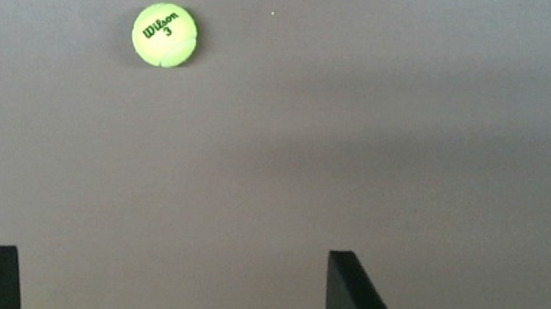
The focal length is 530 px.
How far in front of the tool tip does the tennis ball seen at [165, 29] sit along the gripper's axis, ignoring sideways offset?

Approx. 38 cm

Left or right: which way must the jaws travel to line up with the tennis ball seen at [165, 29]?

Left

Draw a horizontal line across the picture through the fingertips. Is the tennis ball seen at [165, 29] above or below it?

Above

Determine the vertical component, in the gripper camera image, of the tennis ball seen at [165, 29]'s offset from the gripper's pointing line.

Up: 8 cm

